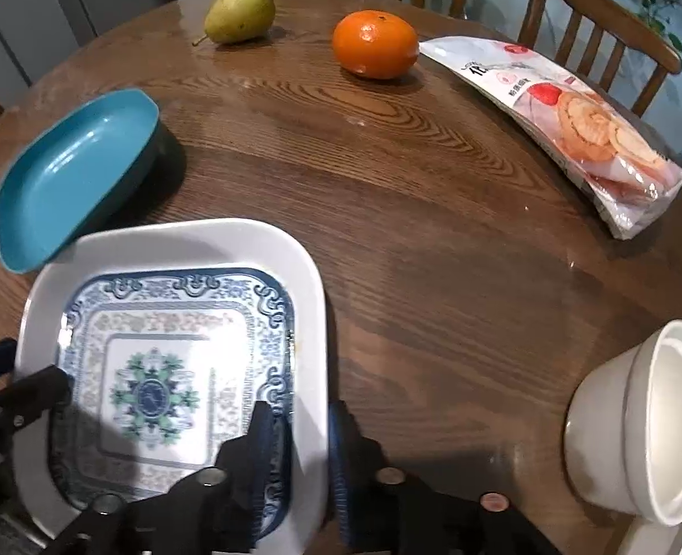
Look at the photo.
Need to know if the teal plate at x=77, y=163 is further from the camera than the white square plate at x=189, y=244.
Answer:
Yes
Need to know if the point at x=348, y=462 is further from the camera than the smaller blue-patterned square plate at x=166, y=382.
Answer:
No
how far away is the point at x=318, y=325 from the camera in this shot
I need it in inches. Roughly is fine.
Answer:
5 in
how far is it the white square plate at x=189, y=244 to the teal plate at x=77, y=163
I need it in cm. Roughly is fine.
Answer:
13 cm
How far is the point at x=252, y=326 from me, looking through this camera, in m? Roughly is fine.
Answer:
0.14 m
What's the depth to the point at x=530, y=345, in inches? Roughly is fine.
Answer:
6 in
